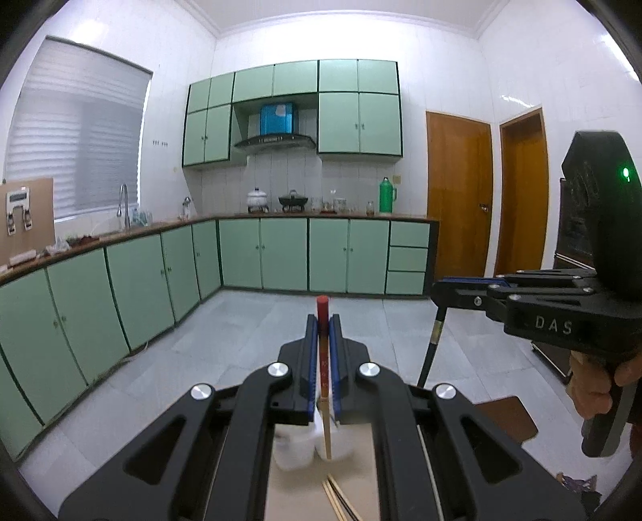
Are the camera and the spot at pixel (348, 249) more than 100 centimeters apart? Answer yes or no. yes
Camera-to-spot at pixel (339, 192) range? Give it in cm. about 258 centimeters
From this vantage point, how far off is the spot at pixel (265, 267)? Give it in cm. about 232 centimeters
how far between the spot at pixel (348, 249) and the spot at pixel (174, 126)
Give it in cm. about 226 centimeters
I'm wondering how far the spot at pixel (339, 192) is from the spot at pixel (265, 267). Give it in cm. about 111 centimeters
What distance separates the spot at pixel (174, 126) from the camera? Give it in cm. about 198 centimeters
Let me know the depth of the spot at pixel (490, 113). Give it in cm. about 208 centimeters
